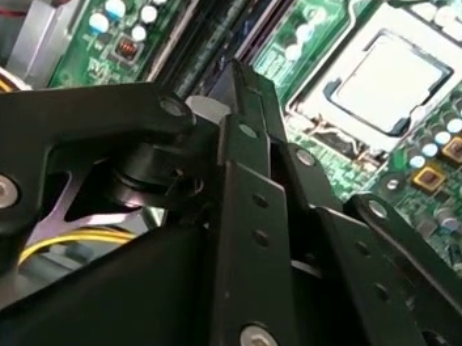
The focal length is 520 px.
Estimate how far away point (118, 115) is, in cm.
10.6
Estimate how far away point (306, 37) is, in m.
0.203
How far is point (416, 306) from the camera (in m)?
0.105
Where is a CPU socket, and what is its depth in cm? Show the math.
Location: (393, 67)
Endpoints: (337, 130), (432, 25)
Size in the image = √((432 − 337)² + (130 − 25)²) = 142 px
Physical size ≈ 5.5 cm
Depth = focal length × physical size ÷ size in the image = 520 × 5.5 ÷ 142 = 20.1 cm
